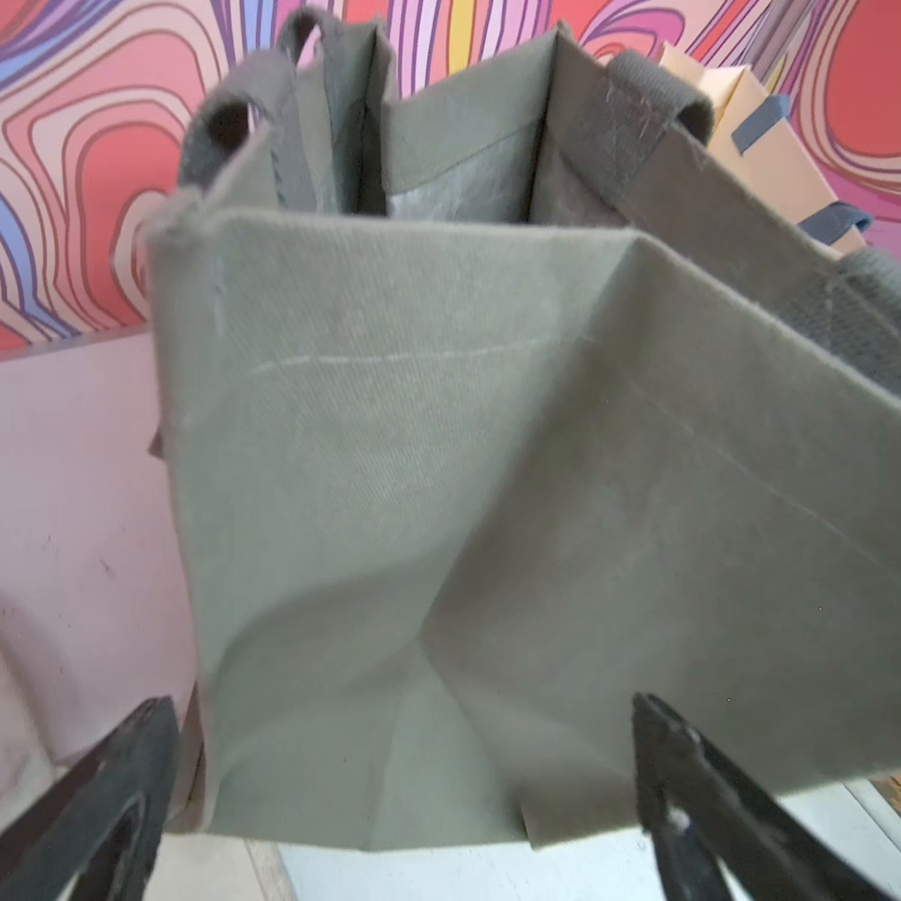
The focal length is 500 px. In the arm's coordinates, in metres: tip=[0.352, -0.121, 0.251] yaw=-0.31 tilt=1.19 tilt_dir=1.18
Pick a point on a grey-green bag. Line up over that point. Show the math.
Grey-green bag: at (783, 498)
Going straight down, the gripper lands at: (319, 845)
Error right in the image ≈ 0.076 m
Error up in the image ≈ 0.037 m
Image right, in the arm's axes = (cos(yaw), sin(yaw)) = (cos(-0.31), sin(-0.31)) = (0.952, -0.305)
Image up, in the arm's axes = (-sin(yaw), cos(yaw)) = (0.305, 0.952)
Move = error right × image right + error up × image up = 0.076 × (0.952, -0.305) + 0.037 × (0.305, 0.952) = (0.084, 0.012) m
New position = tip + move = (0.352, -0.121) + (0.084, 0.012) = (0.436, -0.109) m
Length of the move = √(0.084² + 0.012²) = 0.085 m
Lined up to begin with (within 0.02 m)? 0.085 ≥ 0.02, so no
